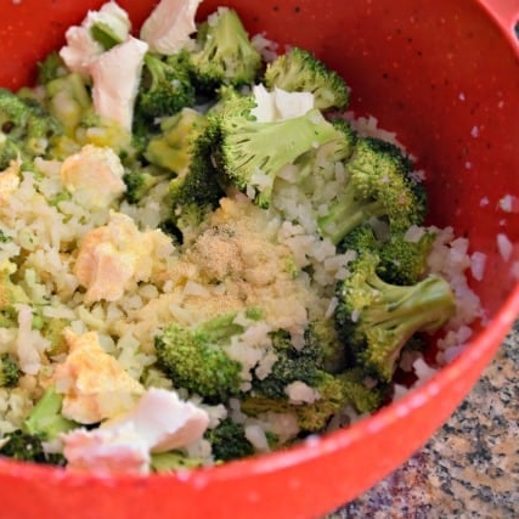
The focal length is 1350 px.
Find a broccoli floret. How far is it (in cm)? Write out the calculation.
Pixel: (263, 145)
Edges: (215, 151), (342, 134)
Span in the image = √((342 − 215)² + (151 − 134)²) = 128 px
True span ≈ 4.3 cm
Depth = focal length × true span ÷ span in the image = 1350 × 4.3 ÷ 128 = 45.4 cm
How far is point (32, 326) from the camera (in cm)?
43.4
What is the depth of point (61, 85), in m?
0.510
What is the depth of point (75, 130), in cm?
50.5
